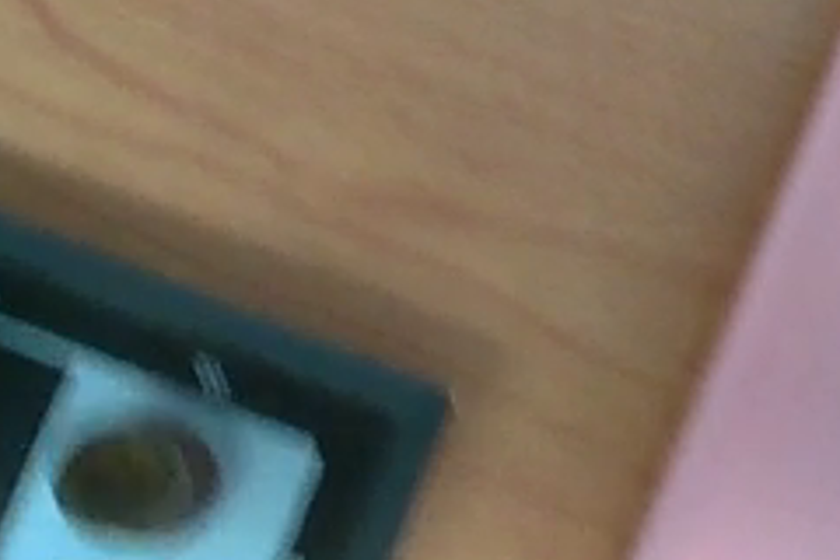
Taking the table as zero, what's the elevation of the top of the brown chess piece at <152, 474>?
4.7 centimeters
